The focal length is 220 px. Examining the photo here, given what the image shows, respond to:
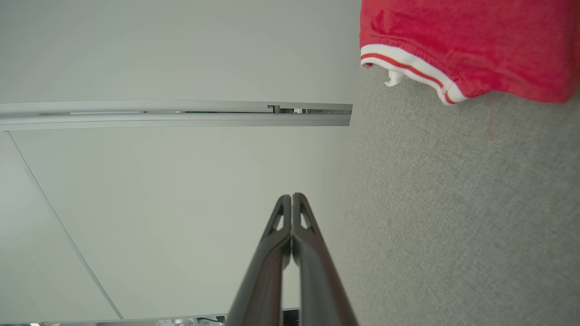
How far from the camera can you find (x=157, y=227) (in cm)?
49.1

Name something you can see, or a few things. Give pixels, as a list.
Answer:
- garment (466, 45)

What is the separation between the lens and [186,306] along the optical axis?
25.27 inches

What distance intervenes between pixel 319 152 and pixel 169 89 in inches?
11.30

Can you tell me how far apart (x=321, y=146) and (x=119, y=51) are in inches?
14.26

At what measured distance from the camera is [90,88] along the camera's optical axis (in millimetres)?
352

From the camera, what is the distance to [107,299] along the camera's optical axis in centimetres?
59.0

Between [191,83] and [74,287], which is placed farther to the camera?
[74,287]

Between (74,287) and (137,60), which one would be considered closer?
(137,60)

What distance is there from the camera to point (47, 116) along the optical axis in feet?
1.192

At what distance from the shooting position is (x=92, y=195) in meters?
0.436

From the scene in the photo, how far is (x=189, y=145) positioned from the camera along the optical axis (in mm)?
419

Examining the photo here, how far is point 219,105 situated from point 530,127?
0.372 metres

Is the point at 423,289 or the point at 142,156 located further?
the point at 142,156

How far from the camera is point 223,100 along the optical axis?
0.373 m

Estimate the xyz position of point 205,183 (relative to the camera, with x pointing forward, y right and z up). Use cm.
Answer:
(45.6, -17.2, -4.5)

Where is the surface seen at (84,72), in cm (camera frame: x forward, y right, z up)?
(33.8, -32.5, 14.2)

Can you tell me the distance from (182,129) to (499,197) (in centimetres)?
42.7
